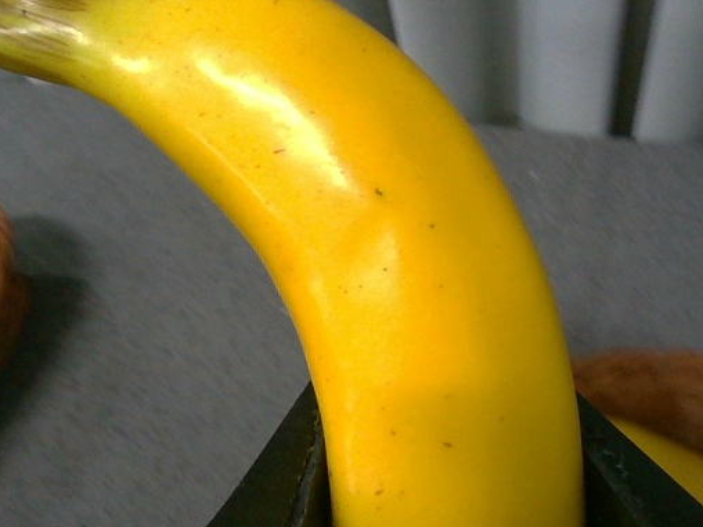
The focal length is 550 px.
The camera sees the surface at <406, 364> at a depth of 0.07 metres.
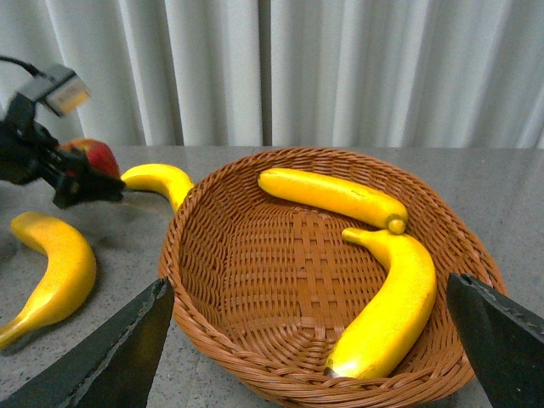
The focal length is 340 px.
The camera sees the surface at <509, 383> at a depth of 0.08 metres.
